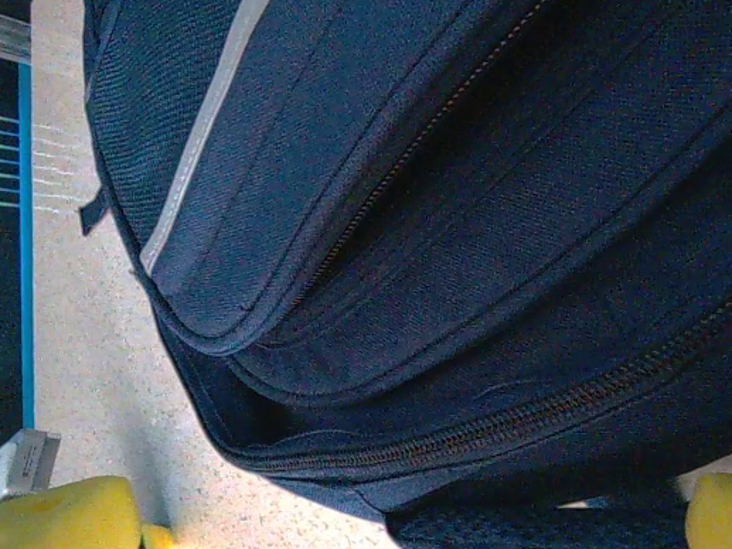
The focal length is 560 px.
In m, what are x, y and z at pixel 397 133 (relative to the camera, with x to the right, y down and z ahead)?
(0.007, -0.030, 0.121)

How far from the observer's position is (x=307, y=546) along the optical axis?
28.6 centimetres

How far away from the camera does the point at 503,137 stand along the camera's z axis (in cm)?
12.2

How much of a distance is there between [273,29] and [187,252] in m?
0.073

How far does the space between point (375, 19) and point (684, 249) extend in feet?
0.265

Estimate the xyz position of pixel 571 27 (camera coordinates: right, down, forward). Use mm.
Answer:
(40, -48, 107)

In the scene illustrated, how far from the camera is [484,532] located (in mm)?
132

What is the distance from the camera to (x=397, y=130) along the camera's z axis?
0.120 meters

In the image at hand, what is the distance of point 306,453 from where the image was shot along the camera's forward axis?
0.153 metres

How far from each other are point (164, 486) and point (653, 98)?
407mm

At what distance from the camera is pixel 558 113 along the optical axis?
0.115m

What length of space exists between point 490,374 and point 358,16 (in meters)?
0.089

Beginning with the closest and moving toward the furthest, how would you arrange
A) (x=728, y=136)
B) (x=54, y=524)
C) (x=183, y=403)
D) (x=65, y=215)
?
(x=54, y=524), (x=728, y=136), (x=183, y=403), (x=65, y=215)

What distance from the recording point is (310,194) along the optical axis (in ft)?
0.450

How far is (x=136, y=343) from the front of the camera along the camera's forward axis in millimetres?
447

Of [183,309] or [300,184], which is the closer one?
[300,184]

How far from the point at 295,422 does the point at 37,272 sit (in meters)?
0.583

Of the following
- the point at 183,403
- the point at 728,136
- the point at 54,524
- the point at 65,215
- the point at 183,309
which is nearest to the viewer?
the point at 54,524

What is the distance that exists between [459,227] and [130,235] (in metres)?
0.134

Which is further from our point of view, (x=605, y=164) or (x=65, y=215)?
(x=65, y=215)

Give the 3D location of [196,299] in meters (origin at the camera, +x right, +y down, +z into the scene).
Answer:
(-0.053, 0.008, 0.177)

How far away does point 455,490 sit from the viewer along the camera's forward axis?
5.39 inches

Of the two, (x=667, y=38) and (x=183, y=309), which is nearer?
(x=667, y=38)
